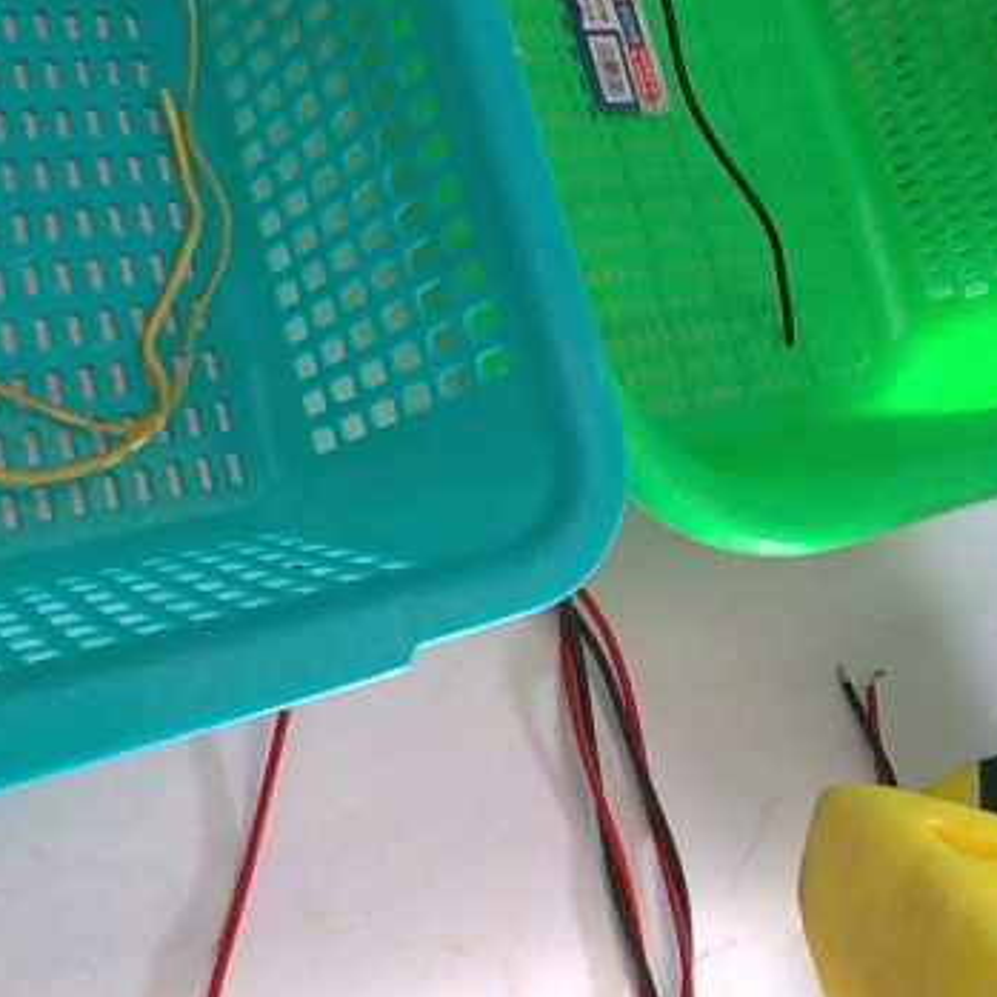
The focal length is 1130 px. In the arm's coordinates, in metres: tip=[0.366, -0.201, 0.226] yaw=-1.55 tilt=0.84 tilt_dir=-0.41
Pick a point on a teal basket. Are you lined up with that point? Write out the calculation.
Teal basket: pixel (7, 689)
Going straight down, the gripper lands at: (11, 800)
Error right in the image ≈ -0.017 m
Error up in the image ≈ 0.019 m
Image right, in the arm's axes = (cos(yaw), sin(yaw)) = (cos(-1.55), sin(-1.55)) = (0.021, -1.000)
Image up, in the arm's axes = (-sin(yaw), cos(yaw)) = (1.000, 0.021)
Move = error right · image right + error up · image up = -0.017 · (0.021, -1.000) + 0.019 · (1.000, 0.021) = (0.019, 0.017) m
Target = tip + move = (0.366, -0.201) + (0.019, 0.017) = (0.385, -0.184) m
Distance to move = √(0.019² + 0.017²) = 0.025 m
Lined up (within 0.02 m)? 0.025 ≥ 0.02, so no
